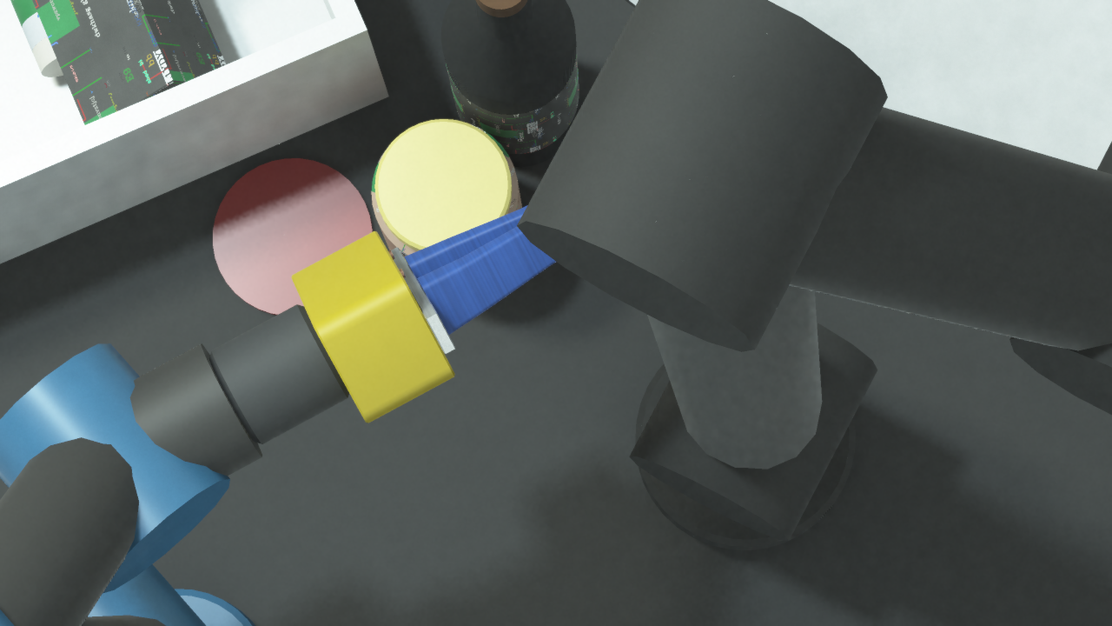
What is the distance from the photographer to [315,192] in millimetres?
1918

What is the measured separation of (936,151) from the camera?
120.9 cm

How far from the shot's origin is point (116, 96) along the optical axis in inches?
71.95

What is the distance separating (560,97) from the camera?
178.9 centimetres

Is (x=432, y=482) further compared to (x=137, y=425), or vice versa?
(x=432, y=482)

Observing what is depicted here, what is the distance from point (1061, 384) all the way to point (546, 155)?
581 millimetres

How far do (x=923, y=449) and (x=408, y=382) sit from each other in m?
0.50

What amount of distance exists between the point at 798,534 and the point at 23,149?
0.54 meters

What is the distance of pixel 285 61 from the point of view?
1761 mm

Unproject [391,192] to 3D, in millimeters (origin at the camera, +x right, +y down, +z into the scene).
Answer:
(-95, -70, 1788)

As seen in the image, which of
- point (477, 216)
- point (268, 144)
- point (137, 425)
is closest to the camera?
point (137, 425)

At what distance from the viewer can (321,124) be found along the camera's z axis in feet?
6.32

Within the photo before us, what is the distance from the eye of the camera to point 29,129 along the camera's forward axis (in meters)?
1.93

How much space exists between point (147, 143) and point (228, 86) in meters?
0.07

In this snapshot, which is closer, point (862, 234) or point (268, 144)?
point (862, 234)

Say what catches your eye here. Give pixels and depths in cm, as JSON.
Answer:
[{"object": "coaster", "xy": [284, 228], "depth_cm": 191.5}]

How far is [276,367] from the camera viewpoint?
59.05 inches

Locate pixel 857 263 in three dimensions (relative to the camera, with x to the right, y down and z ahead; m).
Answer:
(0.116, -0.019, 1.190)
